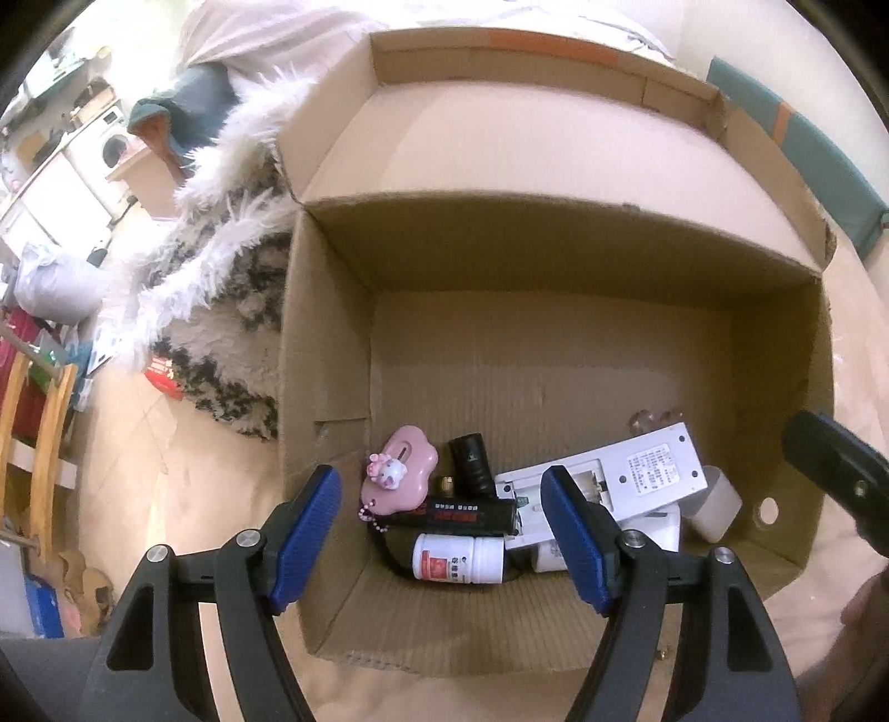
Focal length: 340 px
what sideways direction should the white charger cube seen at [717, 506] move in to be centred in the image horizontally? Left
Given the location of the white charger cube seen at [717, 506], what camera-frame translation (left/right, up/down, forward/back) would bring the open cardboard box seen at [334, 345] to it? Right 23.2 centimeters, down 10.0 centimeters, forward 1.5 centimeters
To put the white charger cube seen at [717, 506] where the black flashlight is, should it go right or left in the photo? Left
